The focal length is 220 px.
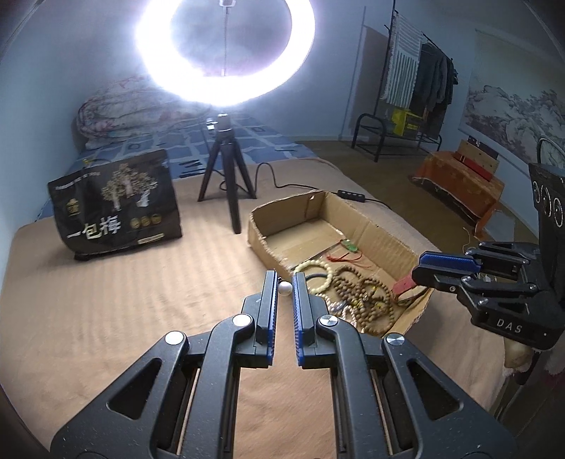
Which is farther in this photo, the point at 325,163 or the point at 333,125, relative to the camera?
the point at 333,125

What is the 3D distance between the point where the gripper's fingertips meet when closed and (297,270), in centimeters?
18.3

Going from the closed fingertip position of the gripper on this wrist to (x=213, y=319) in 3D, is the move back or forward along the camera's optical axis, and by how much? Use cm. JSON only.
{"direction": "forward", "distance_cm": 11.2}

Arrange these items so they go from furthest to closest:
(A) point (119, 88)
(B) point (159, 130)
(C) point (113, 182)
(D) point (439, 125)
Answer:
(D) point (439, 125) → (B) point (159, 130) → (A) point (119, 88) → (C) point (113, 182)

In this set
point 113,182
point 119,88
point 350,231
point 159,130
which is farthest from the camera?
point 159,130

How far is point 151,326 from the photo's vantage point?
0.21 metres

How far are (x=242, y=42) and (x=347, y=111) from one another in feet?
6.76

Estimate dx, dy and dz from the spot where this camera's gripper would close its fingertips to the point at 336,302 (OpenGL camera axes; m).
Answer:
(0.071, -0.071, -0.138)

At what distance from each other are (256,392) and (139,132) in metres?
1.10

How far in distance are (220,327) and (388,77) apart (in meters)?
2.08

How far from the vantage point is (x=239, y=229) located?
384 millimetres

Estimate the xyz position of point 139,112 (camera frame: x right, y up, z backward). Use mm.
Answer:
(-670, 515, -754)

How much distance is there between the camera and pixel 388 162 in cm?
180.6

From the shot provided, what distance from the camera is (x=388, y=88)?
148.7cm

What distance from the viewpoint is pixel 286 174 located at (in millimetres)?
579

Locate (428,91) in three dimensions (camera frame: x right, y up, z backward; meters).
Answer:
(1.462, 1.321, -1.530)

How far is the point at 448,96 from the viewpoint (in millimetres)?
1586

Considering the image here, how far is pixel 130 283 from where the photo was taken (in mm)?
257

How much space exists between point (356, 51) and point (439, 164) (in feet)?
4.38

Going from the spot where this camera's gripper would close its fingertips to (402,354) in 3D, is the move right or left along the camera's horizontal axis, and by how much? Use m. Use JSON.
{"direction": "right", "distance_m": 0.040}

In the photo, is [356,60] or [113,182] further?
[356,60]

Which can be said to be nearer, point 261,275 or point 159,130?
point 261,275

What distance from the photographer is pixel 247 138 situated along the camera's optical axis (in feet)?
2.81

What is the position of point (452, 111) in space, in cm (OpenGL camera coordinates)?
(242.3, 159.7, -208.9)

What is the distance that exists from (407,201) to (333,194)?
1143 millimetres

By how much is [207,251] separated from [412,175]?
191.5 centimetres

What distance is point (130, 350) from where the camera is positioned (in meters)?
0.18
